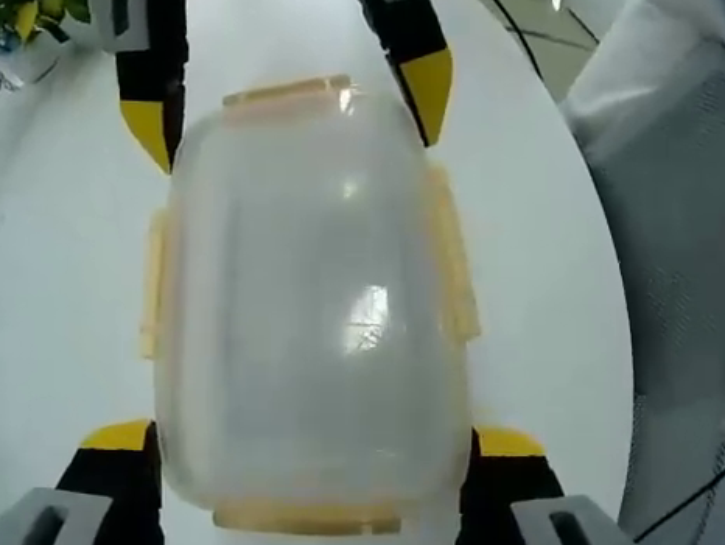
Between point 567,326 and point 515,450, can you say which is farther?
point 567,326

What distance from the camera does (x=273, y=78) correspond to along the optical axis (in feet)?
0.779

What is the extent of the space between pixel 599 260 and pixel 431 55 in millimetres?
174

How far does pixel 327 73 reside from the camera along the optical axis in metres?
0.236

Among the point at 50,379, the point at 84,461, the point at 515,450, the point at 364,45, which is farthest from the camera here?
the point at 364,45

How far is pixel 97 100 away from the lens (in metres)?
0.263

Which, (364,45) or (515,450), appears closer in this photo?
(515,450)

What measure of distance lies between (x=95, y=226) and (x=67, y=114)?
9.87 inches

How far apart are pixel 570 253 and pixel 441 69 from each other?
0.482 ft

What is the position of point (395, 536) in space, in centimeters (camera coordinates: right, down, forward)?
(2.4, 14.3, 13.8)

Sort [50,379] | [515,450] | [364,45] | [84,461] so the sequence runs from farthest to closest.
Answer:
1. [364,45]
2. [50,379]
3. [515,450]
4. [84,461]

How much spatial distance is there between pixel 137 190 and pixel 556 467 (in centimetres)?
35.1

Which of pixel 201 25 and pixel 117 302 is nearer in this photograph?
pixel 117 302

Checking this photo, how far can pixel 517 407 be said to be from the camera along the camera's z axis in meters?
0.158

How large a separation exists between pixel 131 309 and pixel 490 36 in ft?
1.312

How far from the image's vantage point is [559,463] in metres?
0.146

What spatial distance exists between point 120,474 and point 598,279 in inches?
9.98

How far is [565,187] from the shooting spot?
19.8cm

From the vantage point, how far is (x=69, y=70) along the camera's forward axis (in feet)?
1.038

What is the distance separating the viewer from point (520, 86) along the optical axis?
229 mm

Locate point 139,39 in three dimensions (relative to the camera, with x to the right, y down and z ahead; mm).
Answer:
(-75, -84, 74)

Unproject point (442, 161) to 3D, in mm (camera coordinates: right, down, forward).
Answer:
(54, -72, 204)

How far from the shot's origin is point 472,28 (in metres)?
0.258
